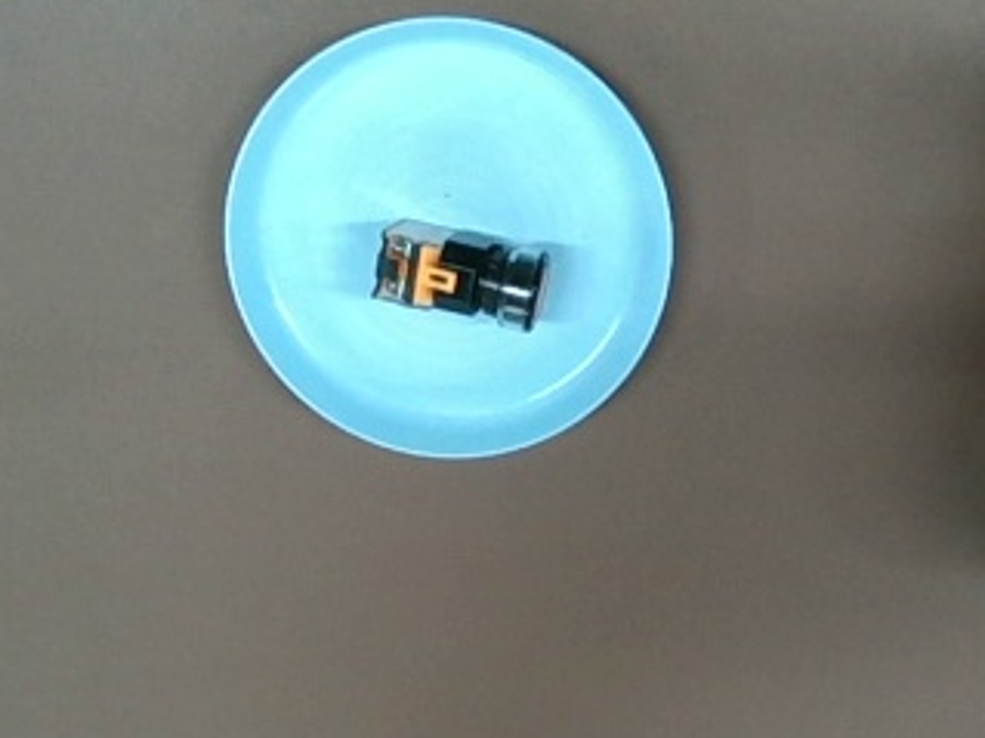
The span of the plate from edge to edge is 7.3 inches.
